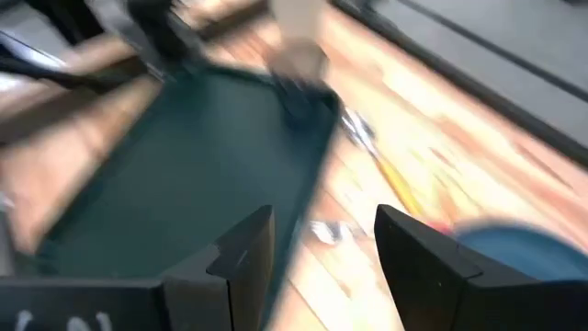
**Question:** Distance of the point at (106,268) from the lens?
**Answer:** 39.9 cm.

**Question:** In this picture, how far from the camera is the point at (389,296)?
**Answer:** 36.9 cm.

**Question:** Camera-to-point at (515,43) range?
**Answer:** 192.6 cm.

**Question:** Need the farther of the point at (203,257) and the point at (338,147) from the camera.
**Answer:** The point at (338,147).

**Question:** I'd like the distance from the camera to the point at (50,110).
**Answer:** 53.4 cm.

**Question:** How far does the point at (440,89) lie from the point of view of this shot?
**Answer:** 54.8 cm.

